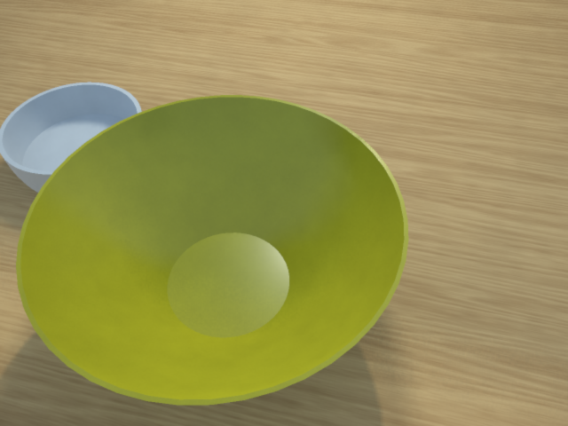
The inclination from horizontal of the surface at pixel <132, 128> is 61 degrees.
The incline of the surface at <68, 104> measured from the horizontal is 82 degrees.
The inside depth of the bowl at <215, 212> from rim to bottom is 0.081 m.
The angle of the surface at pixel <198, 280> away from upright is 90 degrees.
